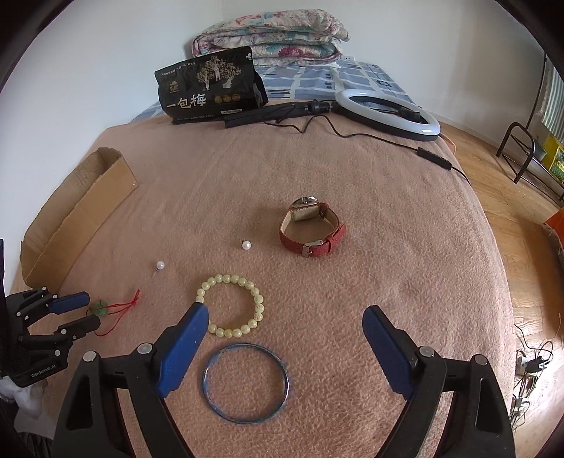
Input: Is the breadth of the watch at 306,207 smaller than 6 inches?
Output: Yep
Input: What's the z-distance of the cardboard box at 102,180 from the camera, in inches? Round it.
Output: 9
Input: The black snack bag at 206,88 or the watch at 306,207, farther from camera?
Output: black snack bag
